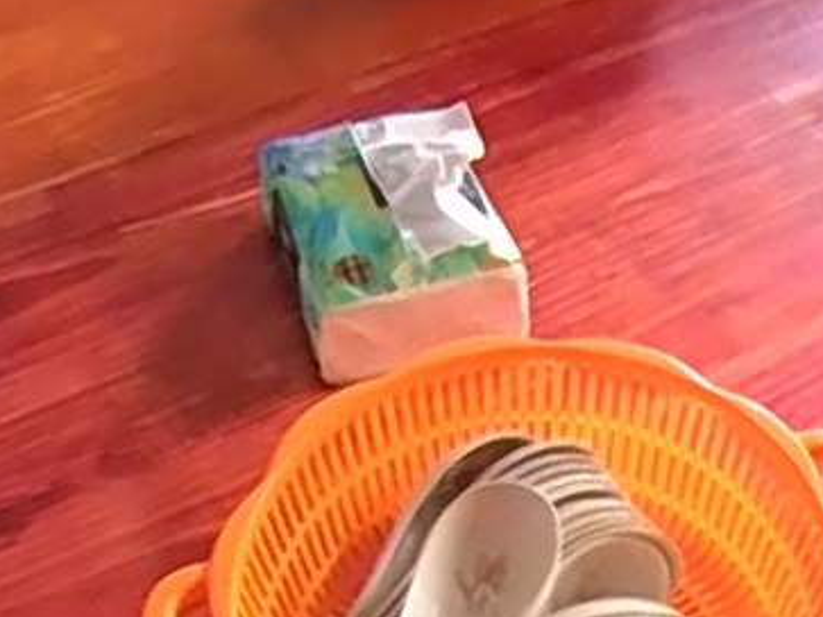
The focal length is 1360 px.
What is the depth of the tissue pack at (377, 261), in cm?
66.9
